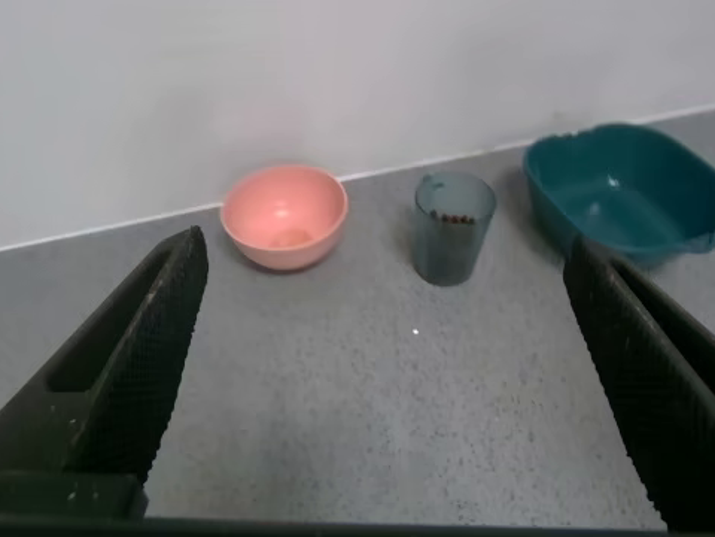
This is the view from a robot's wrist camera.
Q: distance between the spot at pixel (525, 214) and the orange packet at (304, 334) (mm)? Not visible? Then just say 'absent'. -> absent
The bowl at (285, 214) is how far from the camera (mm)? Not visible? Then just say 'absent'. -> Around 624 mm
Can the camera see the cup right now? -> Yes
